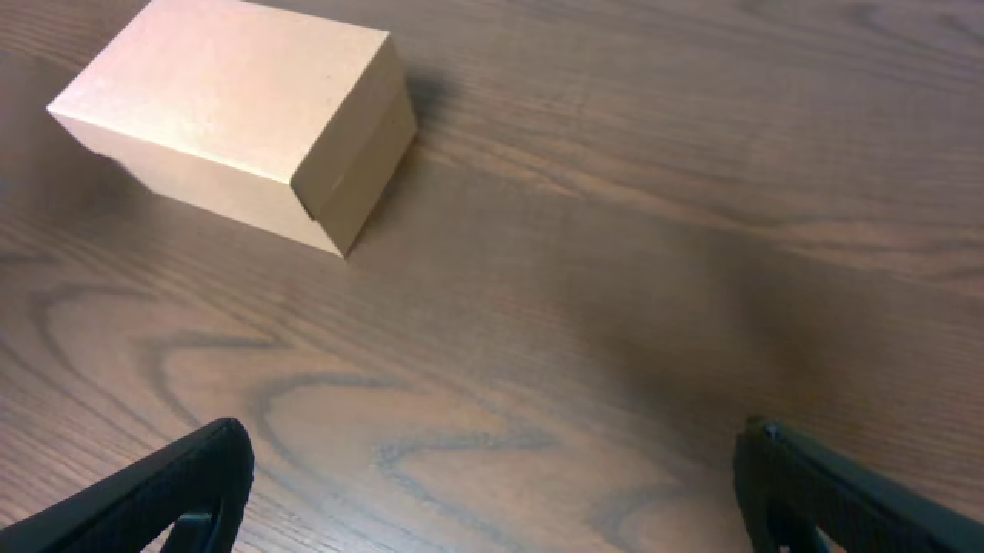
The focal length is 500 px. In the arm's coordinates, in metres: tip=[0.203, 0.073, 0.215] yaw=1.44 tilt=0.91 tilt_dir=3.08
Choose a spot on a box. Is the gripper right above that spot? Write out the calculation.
Box: pixel (240, 100)
Spot straight below the gripper: (520, 506)
Error right in the picture ≈ -0.166 m
Error up in the picture ≈ 0.226 m
Picture right, in the arm's axes = (cos(yaw), sin(yaw)) = (cos(1.44), sin(1.44)) = (0.130, 0.991)
Picture up, in the arm's axes = (-sin(yaw), cos(yaw)) = (-0.991, 0.130)
Move = error right · picture right + error up · picture up = -0.166 · (0.130, 0.991) + 0.226 · (-0.991, 0.130) = (-0.246, -0.135) m
New position = tip + move = (0.203, 0.073) + (-0.246, -0.135) = (-0.043, -0.062) m
Distance to move = √((-0.246)² + (-0.135)²) = 0.281 m
Lined up (within 0.02 m)? 0.281 ≥ 0.02, so no
